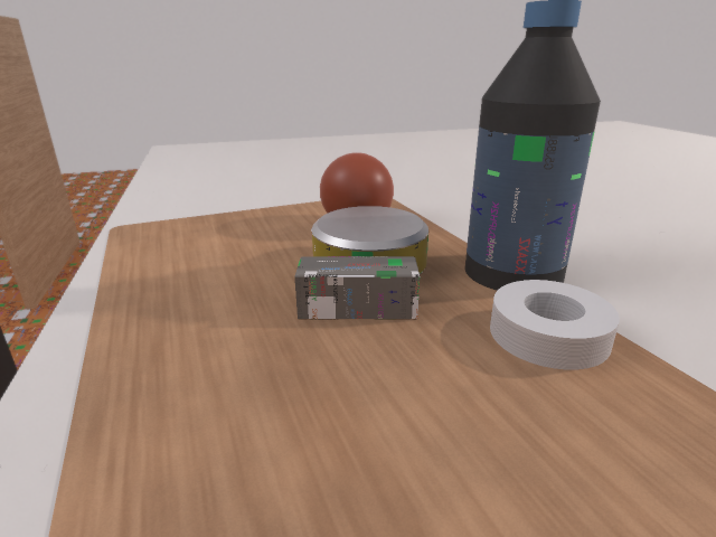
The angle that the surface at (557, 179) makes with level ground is 90°.
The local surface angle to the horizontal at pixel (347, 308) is 90°.
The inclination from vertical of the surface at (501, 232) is 0°.
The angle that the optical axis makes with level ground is 25°.
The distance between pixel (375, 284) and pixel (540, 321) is 4 in.
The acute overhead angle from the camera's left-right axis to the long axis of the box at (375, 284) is 1°.
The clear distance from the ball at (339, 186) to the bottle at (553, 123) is 3 in.
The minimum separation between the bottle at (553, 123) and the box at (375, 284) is 2 in.
